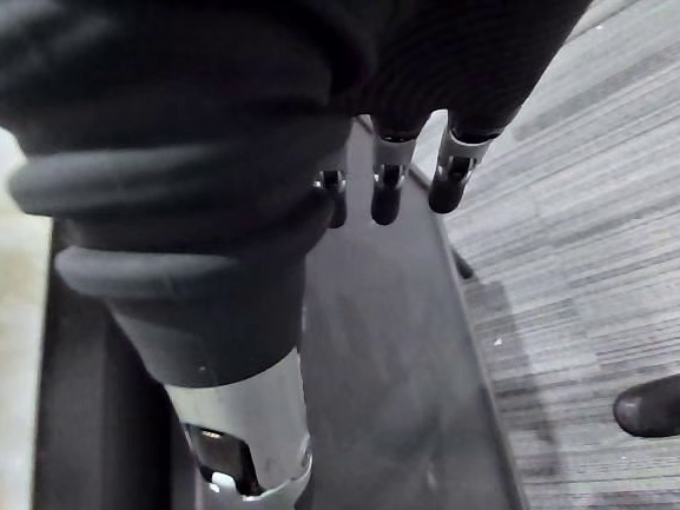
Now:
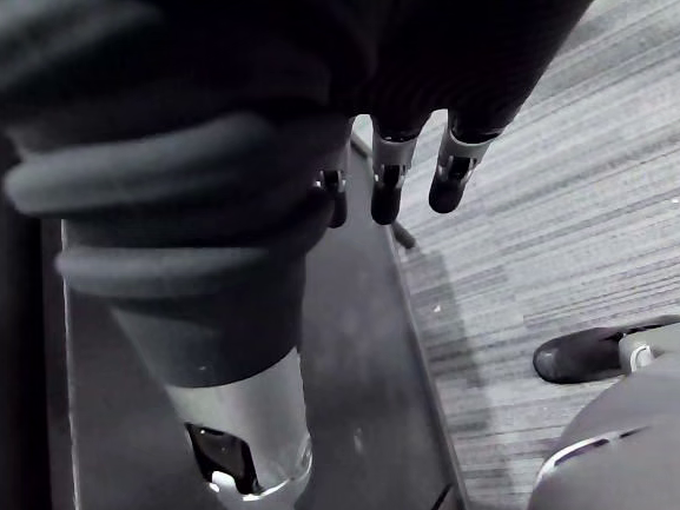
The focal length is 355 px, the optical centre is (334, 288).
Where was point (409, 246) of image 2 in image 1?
[467, 276]
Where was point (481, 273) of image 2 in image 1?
[546, 307]
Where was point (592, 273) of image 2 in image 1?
[674, 310]
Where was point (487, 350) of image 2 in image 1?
[555, 389]
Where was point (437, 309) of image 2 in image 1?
[498, 342]
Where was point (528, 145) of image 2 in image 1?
[596, 175]
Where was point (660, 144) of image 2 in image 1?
out of view
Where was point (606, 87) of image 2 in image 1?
out of view
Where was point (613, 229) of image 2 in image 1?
out of view
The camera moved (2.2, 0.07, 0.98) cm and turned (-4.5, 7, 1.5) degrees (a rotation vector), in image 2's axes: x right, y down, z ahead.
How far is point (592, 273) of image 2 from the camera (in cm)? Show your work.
In image 1: (674, 310)
Lens distortion: small
Corrected for the turn = (674, 310) rotated by (4.5, -7, -1.5) degrees = (599, 274)
Parallax in x = 599 - 592 = 7 px, too small to triangulate
Depth ≈ 52.0 cm
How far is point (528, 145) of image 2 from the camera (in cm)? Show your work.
In image 1: (596, 175)
Lens distortion: small
Corrected for the turn = (596, 175) rotated by (4.5, -7, -1.5) degrees = (537, 148)
Parallax in x = 537 - 528 = 9 px, too small to triangulate
Depth ≈ 59.0 cm
